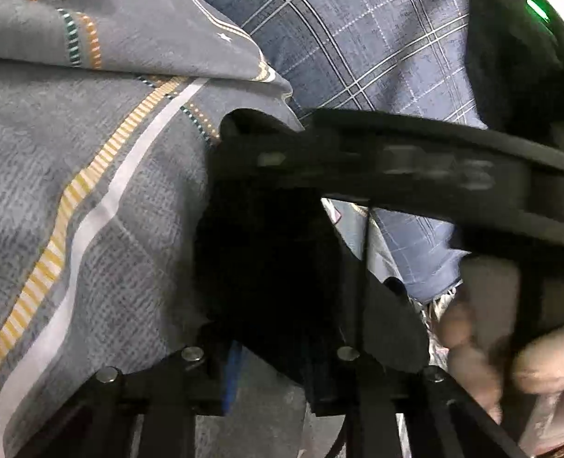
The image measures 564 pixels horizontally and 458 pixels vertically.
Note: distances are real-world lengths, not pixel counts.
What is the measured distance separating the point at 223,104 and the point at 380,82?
0.284m

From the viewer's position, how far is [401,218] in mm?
557

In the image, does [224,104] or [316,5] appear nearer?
[224,104]

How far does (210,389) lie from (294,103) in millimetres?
352

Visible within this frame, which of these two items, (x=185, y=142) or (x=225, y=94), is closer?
(x=185, y=142)

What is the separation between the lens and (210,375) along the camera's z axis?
0.076 m

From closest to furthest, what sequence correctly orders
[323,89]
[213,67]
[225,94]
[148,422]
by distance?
[148,422], [213,67], [225,94], [323,89]

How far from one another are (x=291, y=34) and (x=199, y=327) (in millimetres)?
325

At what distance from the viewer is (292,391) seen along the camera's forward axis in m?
0.122

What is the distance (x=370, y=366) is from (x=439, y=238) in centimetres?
66.8

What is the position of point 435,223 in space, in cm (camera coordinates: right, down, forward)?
(35.4, -1.1, 58.9)

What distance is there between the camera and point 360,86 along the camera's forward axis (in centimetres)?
34.4

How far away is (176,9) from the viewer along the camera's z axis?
5.09 inches

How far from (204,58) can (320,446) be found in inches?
8.95

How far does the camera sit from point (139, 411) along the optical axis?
6.0 cm

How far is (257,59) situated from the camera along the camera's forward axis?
8.45 inches

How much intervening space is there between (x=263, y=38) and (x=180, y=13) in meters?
0.176

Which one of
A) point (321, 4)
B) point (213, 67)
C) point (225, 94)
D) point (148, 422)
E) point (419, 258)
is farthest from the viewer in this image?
point (419, 258)

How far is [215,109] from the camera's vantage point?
0.150m

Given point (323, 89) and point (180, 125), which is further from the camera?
point (323, 89)

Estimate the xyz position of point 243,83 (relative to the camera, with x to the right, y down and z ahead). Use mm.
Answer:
(-29, -112, 198)

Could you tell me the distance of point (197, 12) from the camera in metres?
0.159

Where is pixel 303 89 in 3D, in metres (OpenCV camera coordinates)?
(0.030, -0.180, 0.338)
